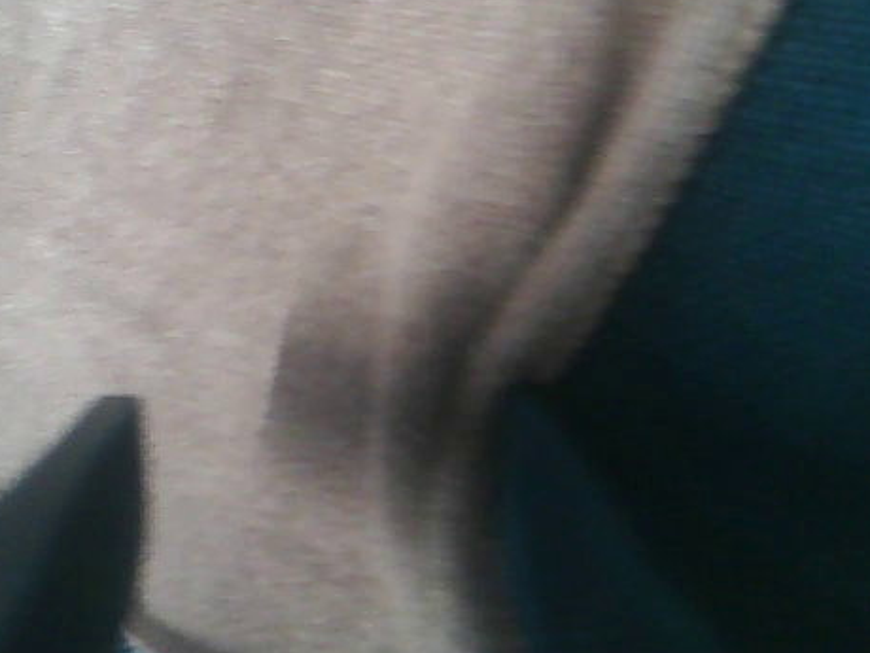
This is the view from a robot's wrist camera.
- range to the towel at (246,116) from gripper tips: 2.0 inches
